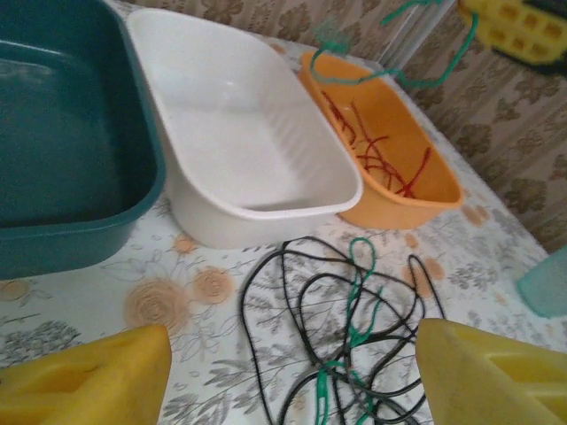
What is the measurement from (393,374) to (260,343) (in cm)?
11.7

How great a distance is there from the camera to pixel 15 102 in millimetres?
260

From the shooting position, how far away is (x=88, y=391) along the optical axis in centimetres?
6.1

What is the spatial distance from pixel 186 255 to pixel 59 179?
10.2cm

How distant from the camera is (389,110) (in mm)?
484

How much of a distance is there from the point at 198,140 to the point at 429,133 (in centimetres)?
47.1

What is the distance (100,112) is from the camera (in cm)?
28.9

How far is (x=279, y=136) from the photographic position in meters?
0.378

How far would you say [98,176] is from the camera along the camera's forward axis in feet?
0.831

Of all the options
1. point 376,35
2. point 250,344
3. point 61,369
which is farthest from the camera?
point 376,35

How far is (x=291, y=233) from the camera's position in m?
0.280

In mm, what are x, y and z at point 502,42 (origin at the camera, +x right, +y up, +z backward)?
(125, 99, -198)

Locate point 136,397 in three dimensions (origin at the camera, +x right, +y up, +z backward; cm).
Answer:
(-3.3, -4.1, -7.6)

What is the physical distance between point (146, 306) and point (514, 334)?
38.9 cm

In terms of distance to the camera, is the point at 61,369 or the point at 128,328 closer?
the point at 61,369

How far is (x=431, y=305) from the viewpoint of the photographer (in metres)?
0.347

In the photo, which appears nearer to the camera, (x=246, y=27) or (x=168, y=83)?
(x=168, y=83)
